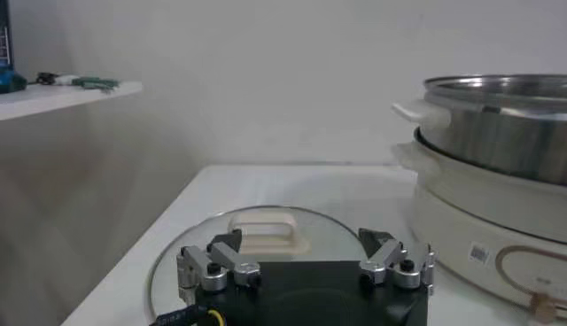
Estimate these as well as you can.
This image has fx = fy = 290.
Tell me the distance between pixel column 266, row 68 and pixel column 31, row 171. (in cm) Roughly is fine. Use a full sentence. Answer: Between pixel column 266, row 68 and pixel column 31, row 171, the distance is 70 cm.
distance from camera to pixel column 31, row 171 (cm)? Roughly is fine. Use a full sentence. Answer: From the viewpoint of this photo, pixel column 31, row 171 is 78 cm away.
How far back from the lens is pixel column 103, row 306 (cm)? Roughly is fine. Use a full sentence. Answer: Along the camera's viewing axis, pixel column 103, row 306 is 32 cm out.
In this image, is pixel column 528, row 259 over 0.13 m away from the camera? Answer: yes
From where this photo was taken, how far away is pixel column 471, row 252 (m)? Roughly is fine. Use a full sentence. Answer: The range from the camera to pixel column 471, row 252 is 0.31 m.
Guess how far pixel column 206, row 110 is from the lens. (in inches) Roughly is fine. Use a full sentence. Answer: In this image, the depth of pixel column 206, row 110 is roughly 27 in.
